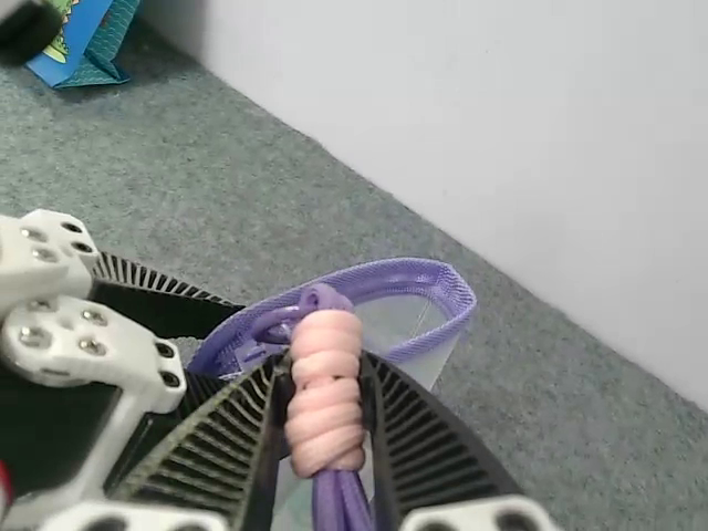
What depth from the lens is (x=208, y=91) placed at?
568mm

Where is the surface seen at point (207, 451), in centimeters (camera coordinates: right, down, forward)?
(-2.8, 3.3, 8.8)

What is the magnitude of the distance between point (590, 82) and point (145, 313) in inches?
14.17

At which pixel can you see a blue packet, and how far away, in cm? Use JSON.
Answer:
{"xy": [87, 39], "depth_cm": 47.5}

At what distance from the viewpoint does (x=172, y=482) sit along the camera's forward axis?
79mm

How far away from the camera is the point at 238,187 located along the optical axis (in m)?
0.49

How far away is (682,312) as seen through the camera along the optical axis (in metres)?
0.44

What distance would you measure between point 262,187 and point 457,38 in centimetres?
22.6

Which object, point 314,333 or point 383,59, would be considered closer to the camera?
point 314,333

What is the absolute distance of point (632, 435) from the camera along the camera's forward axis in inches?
17.09

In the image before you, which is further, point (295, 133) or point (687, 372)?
point (295, 133)

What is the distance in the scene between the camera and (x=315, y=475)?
11.0 centimetres

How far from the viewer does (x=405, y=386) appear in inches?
4.39

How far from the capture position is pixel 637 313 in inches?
18.29

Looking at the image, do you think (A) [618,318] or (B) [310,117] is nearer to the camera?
(A) [618,318]

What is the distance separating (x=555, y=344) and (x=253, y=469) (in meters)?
0.44

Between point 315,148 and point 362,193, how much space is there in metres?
0.08

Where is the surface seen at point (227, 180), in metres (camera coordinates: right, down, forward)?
(-0.135, -0.084, 0.490)
